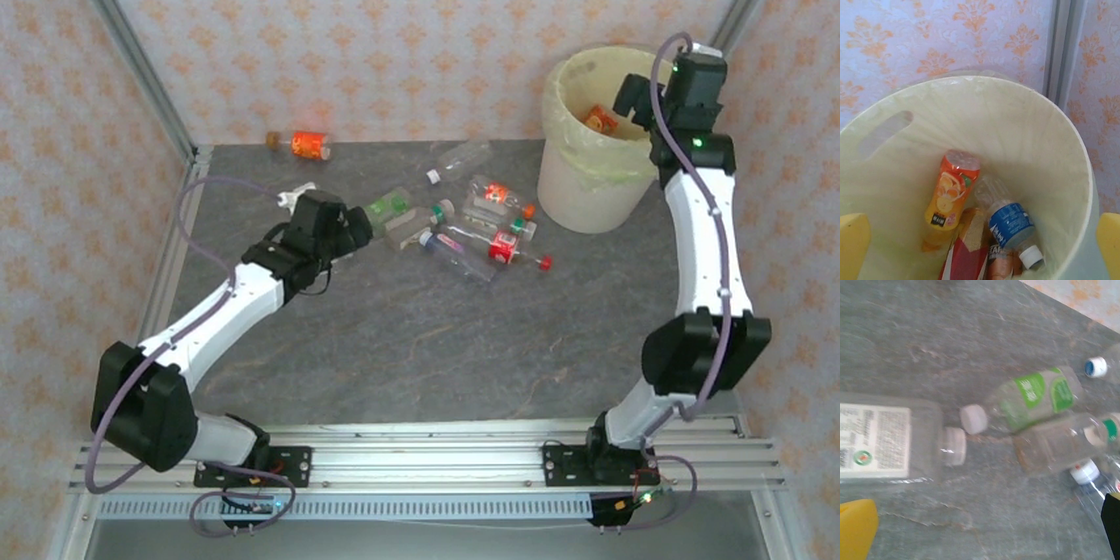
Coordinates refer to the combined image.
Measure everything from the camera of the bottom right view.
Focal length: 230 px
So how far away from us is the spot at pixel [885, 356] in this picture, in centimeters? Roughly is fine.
28
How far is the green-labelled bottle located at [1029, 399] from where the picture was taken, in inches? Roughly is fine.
10
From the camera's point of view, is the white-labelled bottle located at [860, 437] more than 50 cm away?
no
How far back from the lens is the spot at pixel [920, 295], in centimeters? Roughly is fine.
33
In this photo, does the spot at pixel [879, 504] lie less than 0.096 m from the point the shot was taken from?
no
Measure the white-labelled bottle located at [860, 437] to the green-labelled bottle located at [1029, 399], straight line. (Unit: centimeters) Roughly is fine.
18
